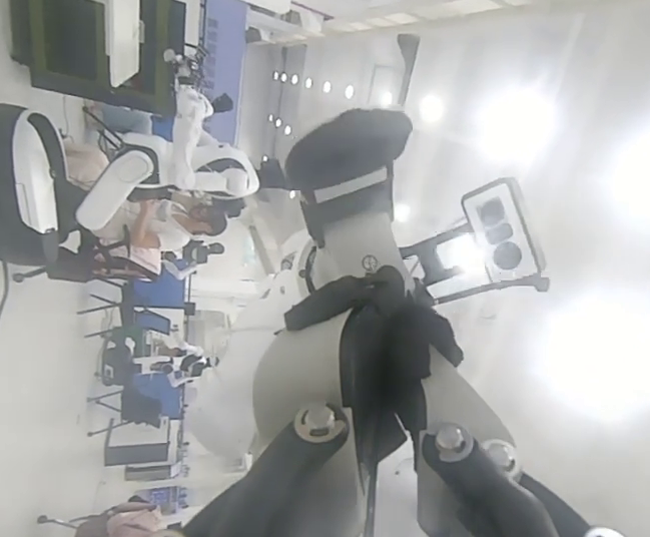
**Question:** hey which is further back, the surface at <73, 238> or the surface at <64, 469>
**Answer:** the surface at <64, 469>

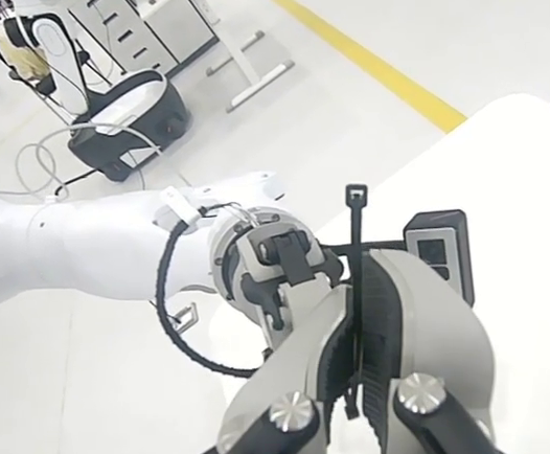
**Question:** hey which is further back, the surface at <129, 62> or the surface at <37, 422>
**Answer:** the surface at <129, 62>

